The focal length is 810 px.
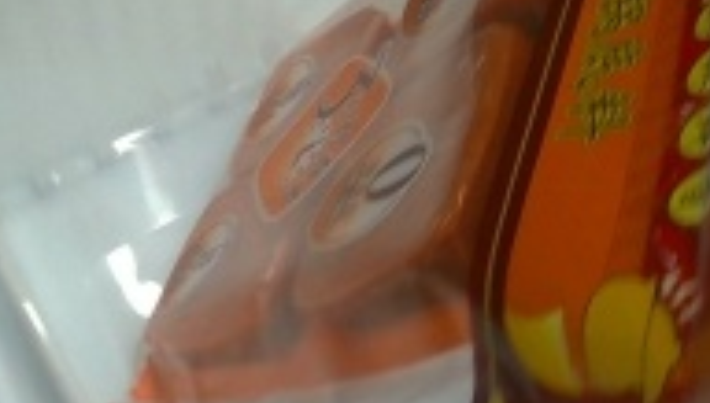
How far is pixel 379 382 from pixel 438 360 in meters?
0.020

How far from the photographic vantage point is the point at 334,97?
0.232 m

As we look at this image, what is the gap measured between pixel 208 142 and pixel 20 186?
7.2cm

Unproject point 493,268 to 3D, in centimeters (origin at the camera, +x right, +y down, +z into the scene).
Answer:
(2.1, 1.0, 12.6)

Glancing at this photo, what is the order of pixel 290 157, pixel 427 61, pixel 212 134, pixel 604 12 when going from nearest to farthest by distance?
pixel 604 12
pixel 427 61
pixel 290 157
pixel 212 134

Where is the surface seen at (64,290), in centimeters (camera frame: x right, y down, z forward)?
(-9.9, 3.0, 26.4)

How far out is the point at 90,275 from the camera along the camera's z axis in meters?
0.269

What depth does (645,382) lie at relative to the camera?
0.100 meters

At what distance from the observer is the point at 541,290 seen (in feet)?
0.384

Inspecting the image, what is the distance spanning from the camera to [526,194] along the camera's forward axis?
132 mm

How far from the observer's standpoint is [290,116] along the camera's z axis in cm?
25.1

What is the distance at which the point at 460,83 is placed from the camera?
0.171 metres

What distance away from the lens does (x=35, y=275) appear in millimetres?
267

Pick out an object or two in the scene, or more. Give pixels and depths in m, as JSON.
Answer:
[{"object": "orange snack bag", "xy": [641, 120], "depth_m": 0.127}]

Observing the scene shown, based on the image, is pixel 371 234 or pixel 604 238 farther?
pixel 371 234

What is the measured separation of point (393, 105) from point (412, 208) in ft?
0.152

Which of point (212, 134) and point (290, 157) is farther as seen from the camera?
point (212, 134)

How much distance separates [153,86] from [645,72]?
0.663ft
